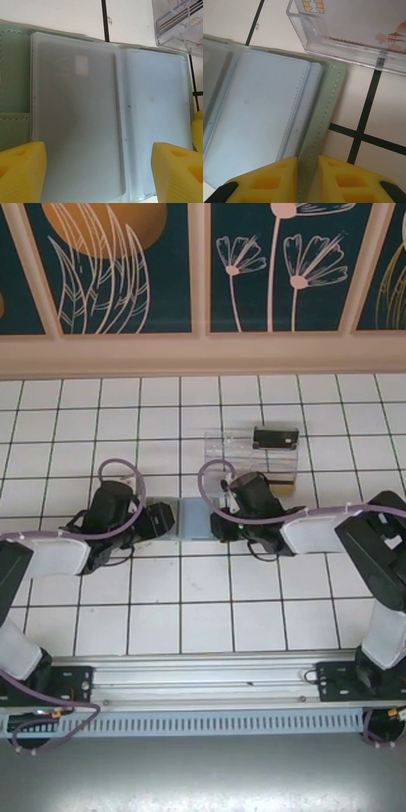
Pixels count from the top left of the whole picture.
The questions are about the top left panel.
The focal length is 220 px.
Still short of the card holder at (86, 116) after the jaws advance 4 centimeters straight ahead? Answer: no
